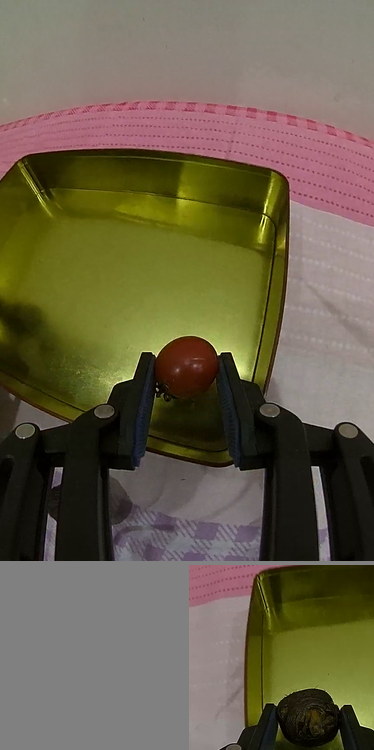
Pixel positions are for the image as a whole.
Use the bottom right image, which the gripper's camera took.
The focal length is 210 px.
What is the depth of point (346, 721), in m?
0.100
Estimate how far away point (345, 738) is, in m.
0.096
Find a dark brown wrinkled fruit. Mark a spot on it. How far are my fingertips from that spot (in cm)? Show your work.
Where the fingertips would meet: pixel (305, 710), depth ≈ 13.1 cm
Dark brown wrinkled fruit: pixel (307, 718), depth ≈ 10.7 cm
Ahead = object depth - fingertip depth = 10.7 - 13.1 = -2.4 cm
Right of the fingertips ≈ 0.1 cm
Down from the fingertips ≈ -0.2 cm
Straight-line distance = √(ahead² + right² + down²) = √((-2.4)² + 0.1² + (-0.2)²) = 2.4 cm
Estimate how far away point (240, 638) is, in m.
0.193
